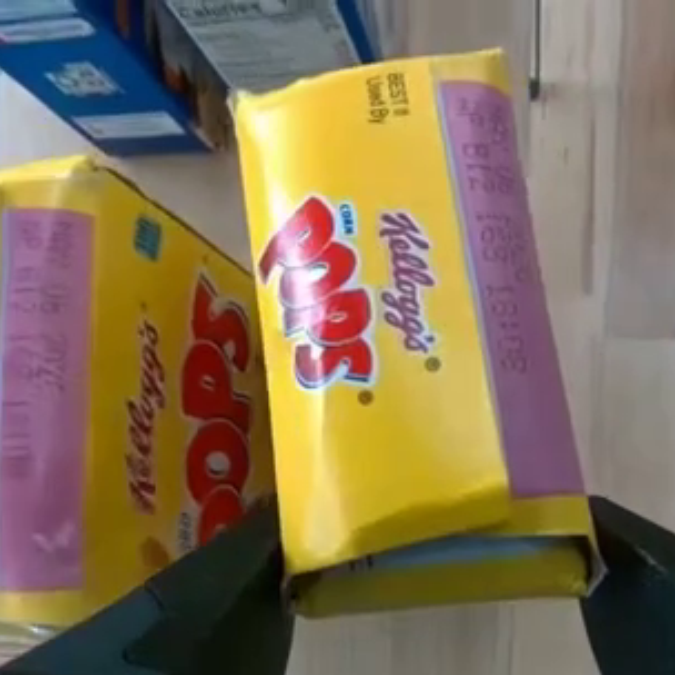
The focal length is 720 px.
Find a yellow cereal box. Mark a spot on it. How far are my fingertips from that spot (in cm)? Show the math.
Where the fingertips would meet: pixel (447, 531), depth ~ 11.0 cm
Yellow cereal box: pixel (436, 518), depth ~ 8.1 cm
Ahead = object depth - fingertip depth = 8.1 - 11.0 = -2.9 cm
Right of the fingertips ~ -0.4 cm
Down from the fingertips ~ -0.6 cm
Distance = sqrt(ahead**2 + right**2 + down**2) = sqrt((-2.9)**2 + (-0.4)**2 + (-0.6)**2) = 3.0 cm
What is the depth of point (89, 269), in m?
0.107
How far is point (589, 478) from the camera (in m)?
0.346
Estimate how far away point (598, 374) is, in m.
0.351
